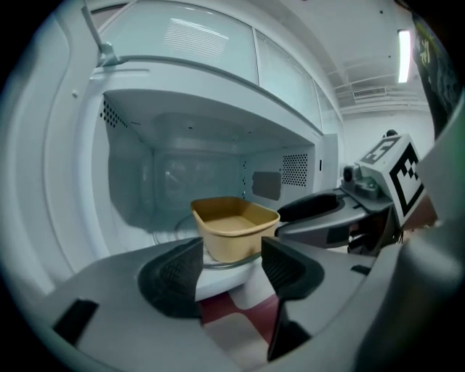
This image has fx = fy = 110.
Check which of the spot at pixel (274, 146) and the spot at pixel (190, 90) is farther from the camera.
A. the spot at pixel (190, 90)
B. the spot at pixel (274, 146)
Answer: B
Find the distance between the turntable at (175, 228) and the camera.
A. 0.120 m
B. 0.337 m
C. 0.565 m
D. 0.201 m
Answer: D
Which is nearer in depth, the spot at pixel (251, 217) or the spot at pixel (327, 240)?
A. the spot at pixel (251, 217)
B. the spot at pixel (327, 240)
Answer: B
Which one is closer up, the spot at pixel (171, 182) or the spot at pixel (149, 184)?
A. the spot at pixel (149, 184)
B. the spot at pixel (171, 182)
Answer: A
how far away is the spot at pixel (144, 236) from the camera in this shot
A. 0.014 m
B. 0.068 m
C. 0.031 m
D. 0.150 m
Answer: D
